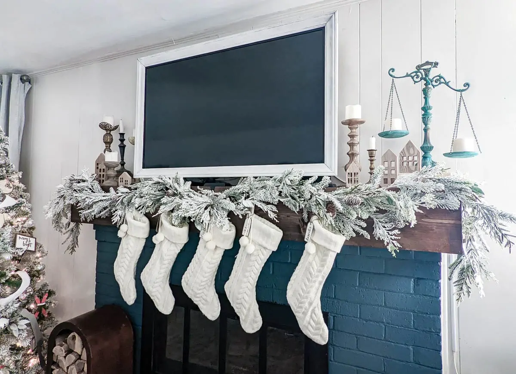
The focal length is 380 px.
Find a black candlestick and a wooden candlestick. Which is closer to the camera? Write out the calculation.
Black candlestick: at (121, 155), depth ≈ 206.1 cm
Wooden candlestick: at (353, 141), depth ≈ 142.3 cm
Depths: 142.3 < 206.1
Closer: wooden candlestick
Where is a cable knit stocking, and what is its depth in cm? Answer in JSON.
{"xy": [314, 281], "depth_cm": 133.1}
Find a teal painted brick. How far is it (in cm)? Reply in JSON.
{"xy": [385, 282], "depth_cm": 143.6}
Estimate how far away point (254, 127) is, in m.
1.57
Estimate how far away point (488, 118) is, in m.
1.44
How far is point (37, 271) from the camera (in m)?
2.01
